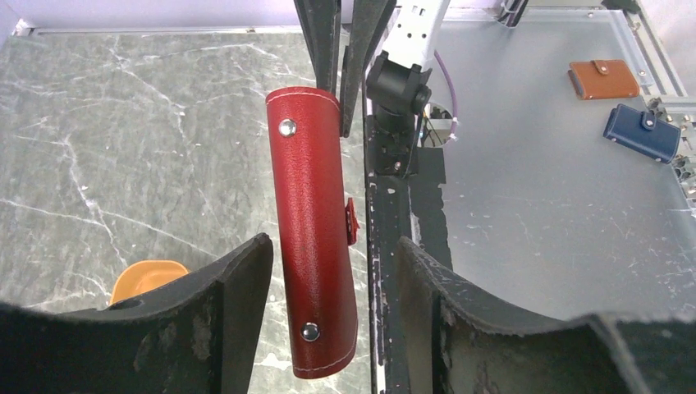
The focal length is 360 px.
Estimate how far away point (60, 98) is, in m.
0.638
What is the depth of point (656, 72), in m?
0.651
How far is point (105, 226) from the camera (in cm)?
53.8
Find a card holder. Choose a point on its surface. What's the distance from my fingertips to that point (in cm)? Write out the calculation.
Where the fingertips would meet: pixel (332, 241), depth ~ 14.9 cm
Card holder: pixel (602, 78), depth ~ 63.4 cm
Ahead = object depth - fingertip depth = 63.4 - 14.9 = 48.5 cm
Right of the fingertips ~ 46.9 cm
Down from the fingertips ~ -23.6 cm
Total distance = sqrt(ahead**2 + right**2 + down**2) = sqrt(48.5**2 + 46.9**2 + (-23.6)**2) = 71.5 cm
